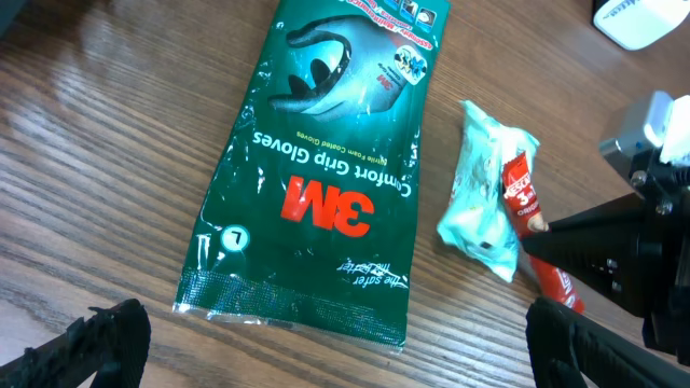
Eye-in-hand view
Distance of the spot at pixel (76,337) from camera < 1.8 inches? Return JSON.

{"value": false}

Depth of the spot at pixel (557,28) minus depth of the spot at pixel (194,340), in inches? Return JSON.

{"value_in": 8.2}

What's the range from the camera to the spot at pixel (470,168), in inches? Return JSON.

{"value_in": 10.6}

Where along the depth axis is the spot at pixel (84,365), counting from the camera, in inches? Return JSON.

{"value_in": 2.7}

how far the spot at pixel (76,337) from the spot at pixel (557,28)
Use inches. Return JSON.

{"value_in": 19.7}

